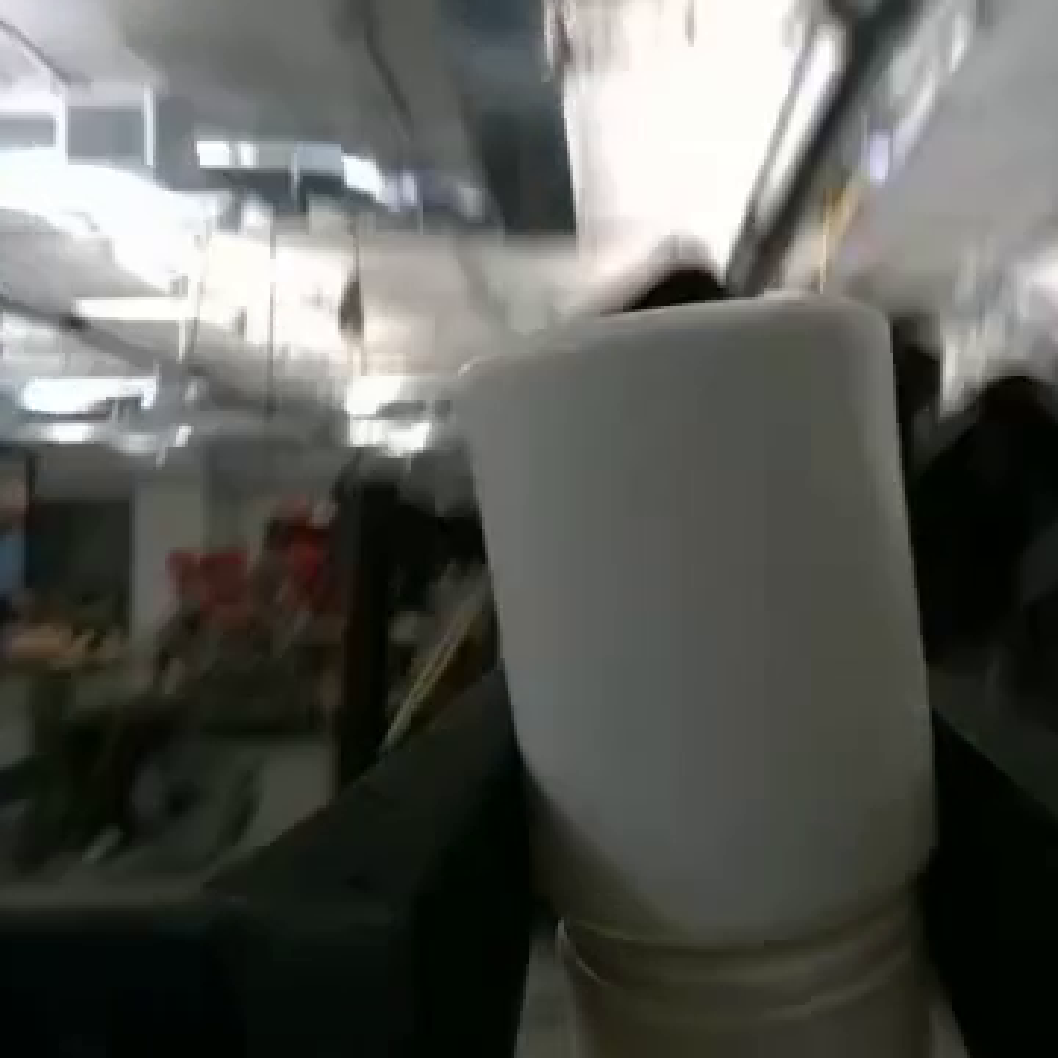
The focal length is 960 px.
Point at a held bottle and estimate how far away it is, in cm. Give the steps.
Pixel: (697, 618)
Opposite edges: (511, 710), (921, 667)
Span in pixels = √((921 − 511)² + (710 − 667)²) = 412 px
True span ≈ 3.7 cm
Depth = focal length × true span ÷ span in pixels = 960 × 3.7 ÷ 412 = 8.6 cm
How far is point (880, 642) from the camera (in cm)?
8.4
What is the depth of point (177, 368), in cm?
407.3
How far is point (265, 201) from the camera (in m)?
3.610
